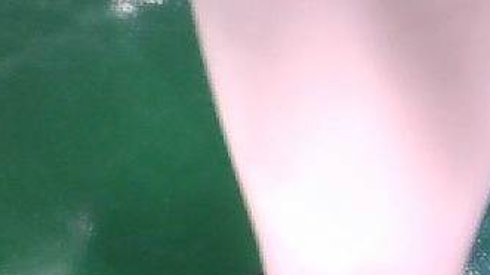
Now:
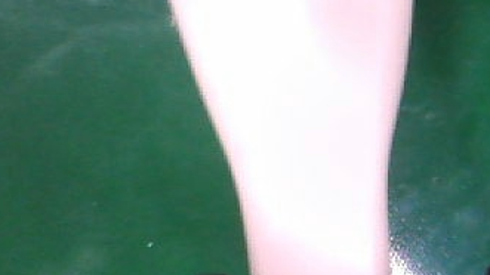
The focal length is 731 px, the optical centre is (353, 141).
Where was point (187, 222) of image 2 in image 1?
[170, 263]
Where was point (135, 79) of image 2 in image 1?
[101, 98]
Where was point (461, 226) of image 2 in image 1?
out of view
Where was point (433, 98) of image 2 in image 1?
hidden
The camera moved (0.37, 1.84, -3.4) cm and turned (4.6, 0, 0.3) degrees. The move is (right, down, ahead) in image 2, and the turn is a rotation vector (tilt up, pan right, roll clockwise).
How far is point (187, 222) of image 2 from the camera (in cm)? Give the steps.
In image 1: (170, 263)
Lens distortion: small
Without the rotation = (170, 263) rotated by (-4.6, 0, -0.3) degrees = (168, 325)
Parallax in y = 325 - 222 = 103 px
Pixels from centre = 325 - 141 = 184 px
Depth = (focal length × move down - pixels from centre × move ahead) / parallax = (731 × 1.84 - 184 × (-3.4)) / 103 = (1345.04 - (-625.6)) / 103 = 1970.64 / 103 = 19.1 cm
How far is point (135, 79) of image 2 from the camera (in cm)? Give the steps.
In image 1: (101, 98)
Lens distortion: small
Without the rotation = (101, 98) rotated by (-4.6, 0, -0.3) degrees = (101, 158)
Parallax in y = 158 - 79 = 79 px
Pixels from centre = 158 - 141 = 17 px
Depth = (focal length × move down - pixels from centre × move ahead) / parallax = (731 × 1.84 - 17 × (-3.4)) / 79 = (1345.04 - (-57.8)) / 79 = 1402.84 / 79 = 17.8 cm
